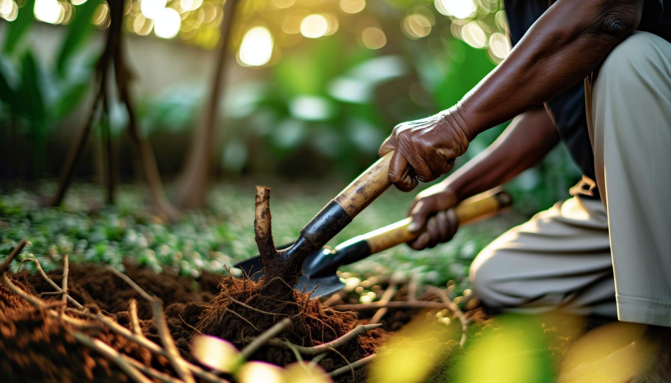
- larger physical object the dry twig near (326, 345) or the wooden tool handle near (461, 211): the wooden tool handle
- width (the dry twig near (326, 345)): 1 cm
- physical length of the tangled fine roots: 23 cm
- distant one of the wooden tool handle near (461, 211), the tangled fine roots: the wooden tool handle
